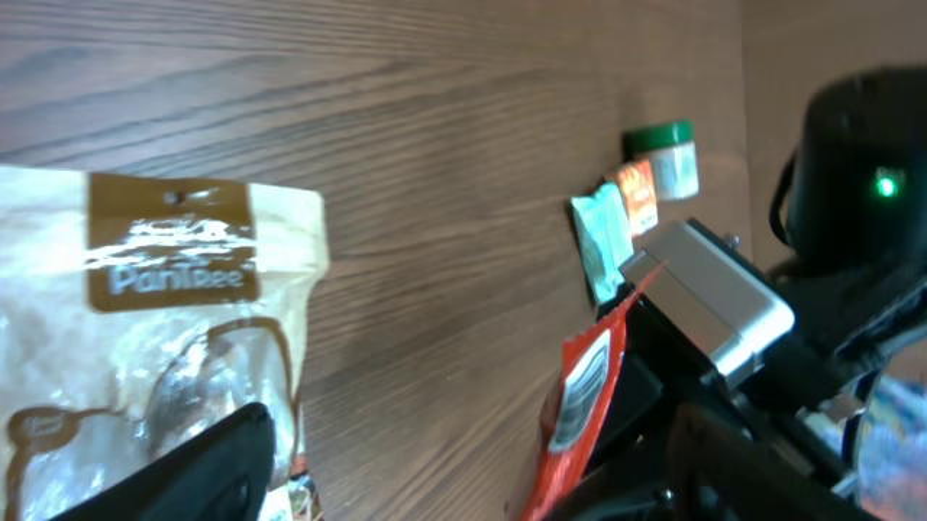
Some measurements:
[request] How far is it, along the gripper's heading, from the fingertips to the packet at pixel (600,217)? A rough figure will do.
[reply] 37 cm.
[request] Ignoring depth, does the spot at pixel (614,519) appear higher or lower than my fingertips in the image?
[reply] Lower.
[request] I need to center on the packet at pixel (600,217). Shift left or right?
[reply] Right.
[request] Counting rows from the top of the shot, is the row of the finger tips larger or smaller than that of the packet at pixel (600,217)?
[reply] Larger.
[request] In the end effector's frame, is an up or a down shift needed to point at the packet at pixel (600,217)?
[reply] Down.
